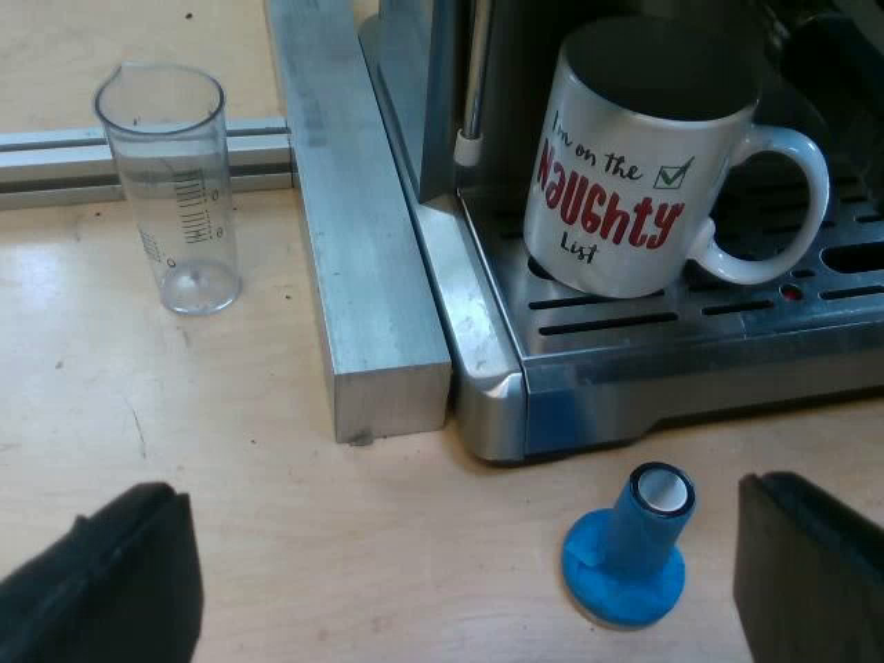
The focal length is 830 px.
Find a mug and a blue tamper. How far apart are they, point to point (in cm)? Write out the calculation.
Mug: at (652, 104), depth ≈ 36.0 cm
Blue tamper: at (622, 558), depth ≈ 32.8 cm
Gap across the image ≈ 18.8 cm
Depth gap = 36.0 - 32.8 = 3.2 cm
Total distance = sqrt(gap across the image^2 + depth gap^2) = sqrt(18.8^2 + 3.2^2) = 19.1 cm
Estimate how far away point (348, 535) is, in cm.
35.9
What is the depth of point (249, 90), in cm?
56.4
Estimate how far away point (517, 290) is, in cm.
38.3
